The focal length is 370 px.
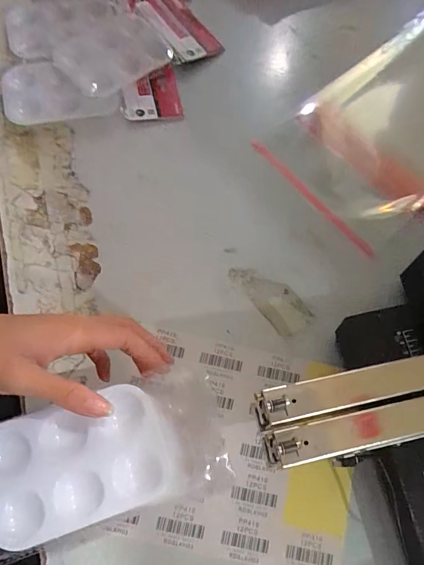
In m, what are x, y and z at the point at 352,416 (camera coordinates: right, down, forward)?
(0.098, 0.095, 0.232)

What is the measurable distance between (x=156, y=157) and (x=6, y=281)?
0.717 feet

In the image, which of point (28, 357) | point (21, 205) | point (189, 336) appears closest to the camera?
point (28, 357)

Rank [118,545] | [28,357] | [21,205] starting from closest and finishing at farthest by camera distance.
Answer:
[28,357], [118,545], [21,205]

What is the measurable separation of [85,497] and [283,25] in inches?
25.04

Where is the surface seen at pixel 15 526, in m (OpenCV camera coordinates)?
(-0.129, 0.164, 0.223)

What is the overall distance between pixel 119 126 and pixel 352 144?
0.905 feet

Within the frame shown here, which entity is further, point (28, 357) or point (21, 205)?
point (21, 205)

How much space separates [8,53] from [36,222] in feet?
0.776

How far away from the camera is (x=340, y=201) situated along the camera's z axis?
17.74 inches

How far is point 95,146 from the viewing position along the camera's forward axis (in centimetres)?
49.7

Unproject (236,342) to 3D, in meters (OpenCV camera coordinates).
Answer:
(0.027, 0.068, 0.373)

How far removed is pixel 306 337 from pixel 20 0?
22.45 inches

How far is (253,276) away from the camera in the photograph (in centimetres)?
41.2

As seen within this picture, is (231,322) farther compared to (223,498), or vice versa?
(231,322)

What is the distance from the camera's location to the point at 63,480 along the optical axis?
238 mm

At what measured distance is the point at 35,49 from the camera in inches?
21.45

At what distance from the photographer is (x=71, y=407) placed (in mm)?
237

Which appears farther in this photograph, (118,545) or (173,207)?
(173,207)

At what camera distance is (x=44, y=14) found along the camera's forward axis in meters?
0.574

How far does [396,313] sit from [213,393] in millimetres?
189

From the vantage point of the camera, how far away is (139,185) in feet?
1.547

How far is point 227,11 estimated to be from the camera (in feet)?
2.167
